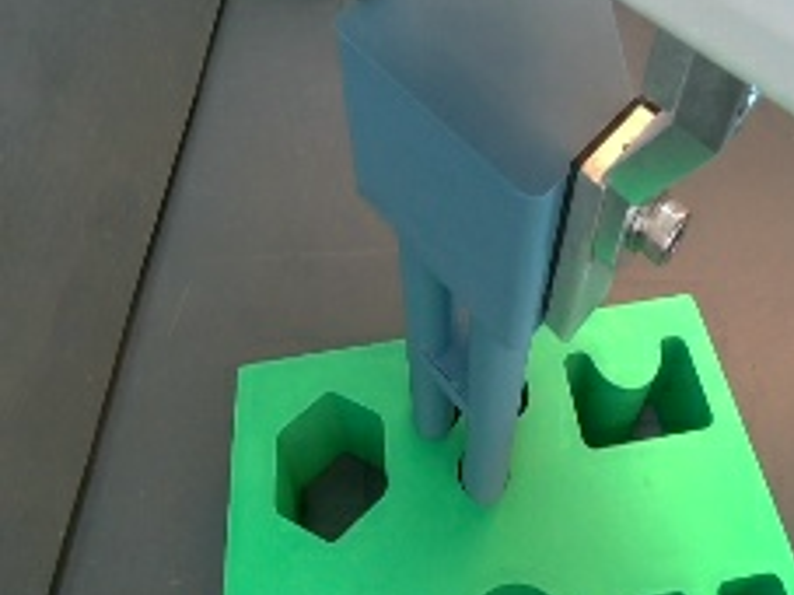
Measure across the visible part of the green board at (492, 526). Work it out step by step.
Real size ≈ 23.0 cm
Opposite edges: (232, 526), (781, 526)
Size in the image = 781 - 232 = 549 px
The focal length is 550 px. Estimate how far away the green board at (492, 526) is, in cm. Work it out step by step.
Depth = focal length · real size / size in the image = 550 · 23.0 / 549 = 23.0 cm
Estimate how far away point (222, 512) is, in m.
0.282
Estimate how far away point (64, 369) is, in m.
0.293
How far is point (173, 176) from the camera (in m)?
0.392
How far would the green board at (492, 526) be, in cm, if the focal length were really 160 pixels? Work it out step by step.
Depth = focal length · real size / size in the image = 160 · 23.0 / 549 = 6.7 cm
